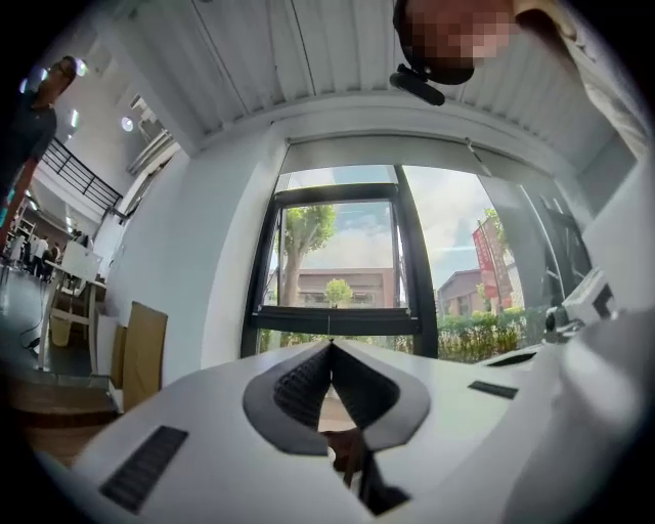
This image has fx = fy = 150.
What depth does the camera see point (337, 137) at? 113.6 centimetres
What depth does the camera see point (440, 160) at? 89.1 centimetres
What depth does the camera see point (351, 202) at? 100.4 centimetres
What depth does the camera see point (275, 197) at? 103.2 centimetres
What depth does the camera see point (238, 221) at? 71.4 centimetres
